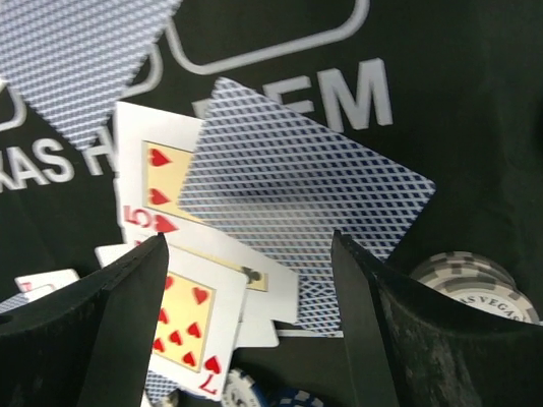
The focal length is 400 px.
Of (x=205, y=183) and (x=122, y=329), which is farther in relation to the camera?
(x=205, y=183)

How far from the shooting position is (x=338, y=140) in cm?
14.4

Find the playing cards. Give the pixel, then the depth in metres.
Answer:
(303,181), 0.155 metres

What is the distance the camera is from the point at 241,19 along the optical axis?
135 mm

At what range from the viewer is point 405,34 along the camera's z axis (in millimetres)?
122

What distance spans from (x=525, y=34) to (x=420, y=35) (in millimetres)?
28

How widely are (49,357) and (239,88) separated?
10.8 cm

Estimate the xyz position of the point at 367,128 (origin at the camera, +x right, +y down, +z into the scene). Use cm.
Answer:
(3.3, -2.6, 13.9)

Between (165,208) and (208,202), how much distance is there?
2.3 centimetres

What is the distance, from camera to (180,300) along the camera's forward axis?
20.2cm

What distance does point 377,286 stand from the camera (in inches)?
3.80

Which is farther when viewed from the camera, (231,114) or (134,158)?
(134,158)

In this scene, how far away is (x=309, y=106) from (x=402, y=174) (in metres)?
0.041

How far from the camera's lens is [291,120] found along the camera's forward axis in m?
0.146

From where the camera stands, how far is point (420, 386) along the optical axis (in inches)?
2.70

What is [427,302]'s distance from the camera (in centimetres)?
8.6

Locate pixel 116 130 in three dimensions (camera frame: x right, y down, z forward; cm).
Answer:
(-6.7, -3.2, 17.1)

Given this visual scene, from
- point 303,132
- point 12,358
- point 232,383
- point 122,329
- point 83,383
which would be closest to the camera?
point 12,358
